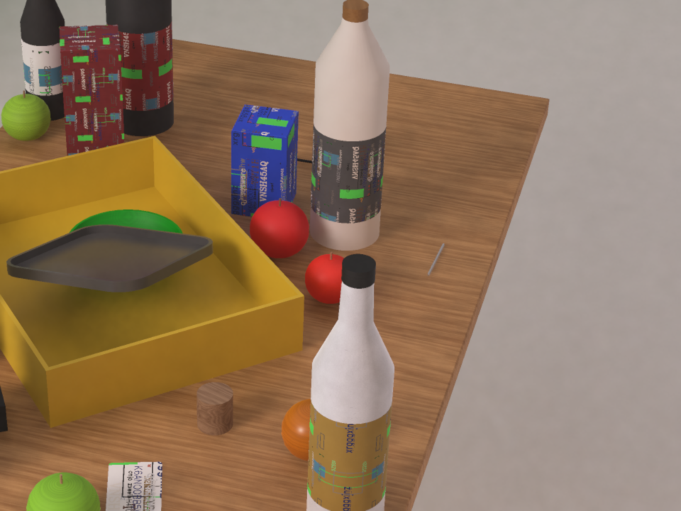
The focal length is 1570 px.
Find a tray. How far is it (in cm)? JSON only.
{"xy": [110, 257], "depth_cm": 179.8}
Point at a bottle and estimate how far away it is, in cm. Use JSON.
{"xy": [349, 135], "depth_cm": 185.6}
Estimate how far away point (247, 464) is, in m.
1.605
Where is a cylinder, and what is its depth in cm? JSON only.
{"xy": [215, 408], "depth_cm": 162.1}
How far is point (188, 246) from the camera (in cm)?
183.3
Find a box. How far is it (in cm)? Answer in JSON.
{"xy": [91, 87], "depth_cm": 196.4}
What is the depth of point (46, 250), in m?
1.828
